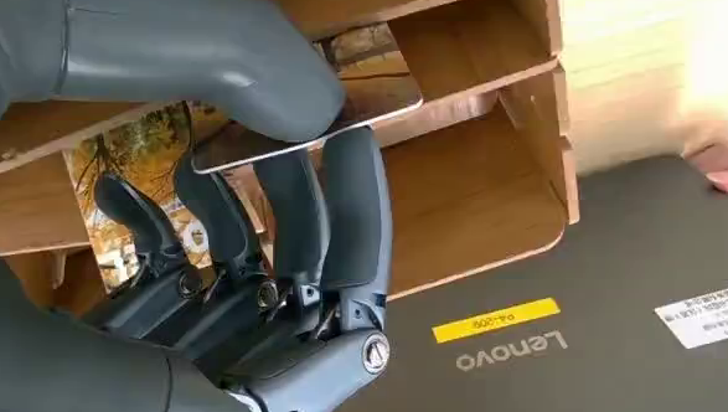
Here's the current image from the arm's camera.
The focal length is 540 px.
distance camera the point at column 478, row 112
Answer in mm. 221 mm.
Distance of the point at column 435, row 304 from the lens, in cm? 32.3 cm.
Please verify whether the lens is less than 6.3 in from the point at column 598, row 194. No.
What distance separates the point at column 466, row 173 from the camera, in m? 0.207 m.
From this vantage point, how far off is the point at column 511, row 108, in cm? 20.6 cm.
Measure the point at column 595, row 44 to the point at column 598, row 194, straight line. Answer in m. 0.118 m.
